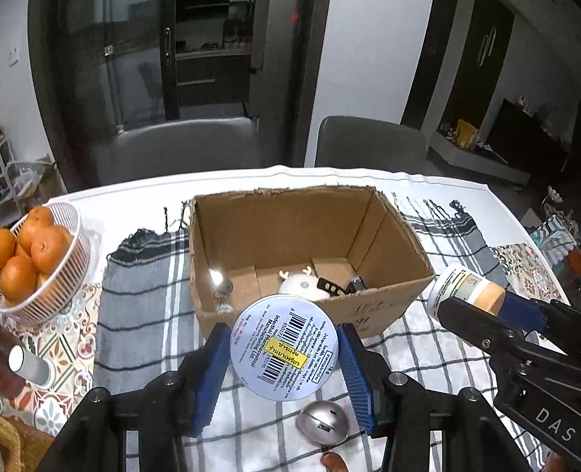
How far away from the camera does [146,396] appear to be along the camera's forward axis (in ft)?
0.197

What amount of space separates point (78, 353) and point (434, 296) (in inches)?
17.08

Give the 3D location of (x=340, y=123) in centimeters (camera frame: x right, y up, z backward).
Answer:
(13.6, 30.8, -65.4)

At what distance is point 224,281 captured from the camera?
35.6 cm

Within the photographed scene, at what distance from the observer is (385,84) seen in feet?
4.111

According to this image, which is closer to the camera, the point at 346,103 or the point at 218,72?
the point at 346,103

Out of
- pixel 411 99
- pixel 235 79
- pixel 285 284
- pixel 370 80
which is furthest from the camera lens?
pixel 235 79

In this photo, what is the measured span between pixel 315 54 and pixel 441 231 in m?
1.089

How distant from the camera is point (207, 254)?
0.337 metres

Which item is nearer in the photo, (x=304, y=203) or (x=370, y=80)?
(x=304, y=203)

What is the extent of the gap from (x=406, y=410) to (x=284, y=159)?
1.824 m

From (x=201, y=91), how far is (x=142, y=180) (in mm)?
2786

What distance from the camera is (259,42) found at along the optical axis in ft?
3.850

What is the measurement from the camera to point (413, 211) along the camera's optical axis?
57.0 cm

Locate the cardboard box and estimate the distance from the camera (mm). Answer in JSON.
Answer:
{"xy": [392, 297], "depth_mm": 234}

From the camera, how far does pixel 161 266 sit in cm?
38.1

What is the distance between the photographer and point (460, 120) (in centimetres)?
212.2

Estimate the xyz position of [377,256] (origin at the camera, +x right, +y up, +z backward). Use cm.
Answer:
(12.1, -2.7, -34.5)
